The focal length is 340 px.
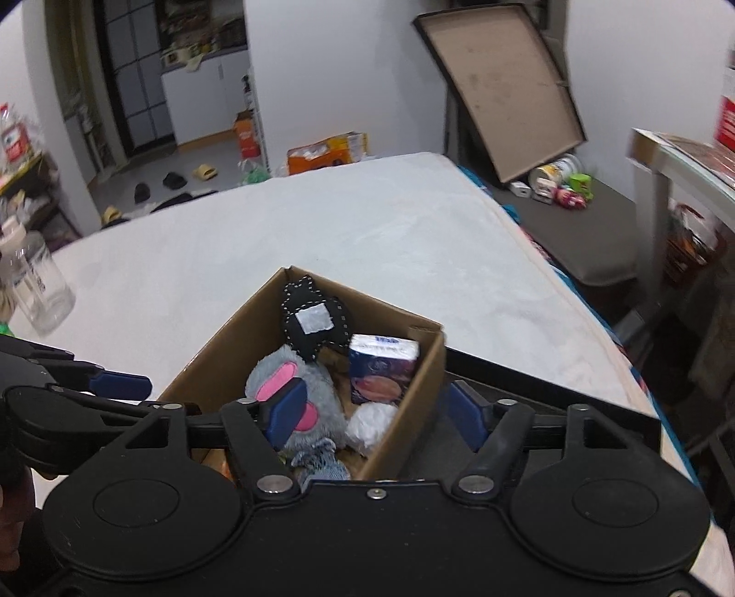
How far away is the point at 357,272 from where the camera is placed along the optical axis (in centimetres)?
44.7

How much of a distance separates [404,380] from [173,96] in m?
2.772

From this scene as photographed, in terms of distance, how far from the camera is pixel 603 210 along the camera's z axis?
620mm

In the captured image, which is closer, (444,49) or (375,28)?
(444,49)

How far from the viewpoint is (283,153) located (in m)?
1.440

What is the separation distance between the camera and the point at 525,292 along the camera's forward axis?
15.61 inches

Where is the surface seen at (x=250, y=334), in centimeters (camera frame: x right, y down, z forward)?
(-10.6, 2.6, 27.3)

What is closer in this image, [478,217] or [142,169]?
[478,217]

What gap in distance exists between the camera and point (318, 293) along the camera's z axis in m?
0.276

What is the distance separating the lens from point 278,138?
1389mm

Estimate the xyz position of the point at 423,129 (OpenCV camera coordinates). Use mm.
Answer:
(238, -876, 1547)

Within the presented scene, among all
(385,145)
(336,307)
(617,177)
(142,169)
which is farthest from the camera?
(142,169)

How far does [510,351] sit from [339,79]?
4.714 feet

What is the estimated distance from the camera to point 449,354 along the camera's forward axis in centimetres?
31.4

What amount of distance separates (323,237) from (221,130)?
7.925ft

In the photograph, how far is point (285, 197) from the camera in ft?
1.994

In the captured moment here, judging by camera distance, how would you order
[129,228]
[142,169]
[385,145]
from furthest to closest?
[142,169] > [385,145] > [129,228]

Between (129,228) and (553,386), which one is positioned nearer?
(553,386)

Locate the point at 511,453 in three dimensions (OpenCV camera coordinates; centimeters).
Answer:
(3.0, 3.3, 6.6)

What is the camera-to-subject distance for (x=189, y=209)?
613mm

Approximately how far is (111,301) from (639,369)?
993 millimetres

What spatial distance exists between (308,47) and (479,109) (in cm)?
100.7

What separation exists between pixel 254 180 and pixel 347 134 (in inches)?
18.67
